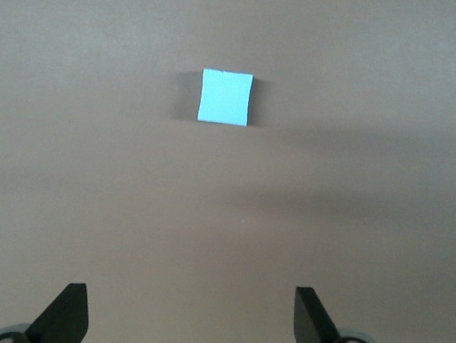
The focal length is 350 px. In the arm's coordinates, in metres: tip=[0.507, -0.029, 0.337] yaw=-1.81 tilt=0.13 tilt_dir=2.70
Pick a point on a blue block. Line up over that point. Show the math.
Blue block: pixel (225, 89)
Going straight down, the gripper lands at: (212, 166)
Error right in the picture ~ 0.019 m
Error up in the picture ~ 0.103 m
Picture right, in the arm's axes = (cos(yaw), sin(yaw)) = (cos(-1.81), sin(-1.81)) = (-0.237, -0.972)
Picture up, in the arm's axes = (-sin(yaw), cos(yaw)) = (0.972, -0.237)
Move = error right * picture right + error up * picture up = 0.019 * (-0.237, -0.972) + 0.103 * (0.972, -0.237) = (0.096, -0.043) m
New position = tip + move = (0.507, -0.029) + (0.096, -0.043) = (0.603, -0.072) m
Distance to move = sqrt(0.096**2 + (-0.043)**2) = 0.105 m
Lined up before moving (within 0.02 m)? 0.105 >= 0.02, so no
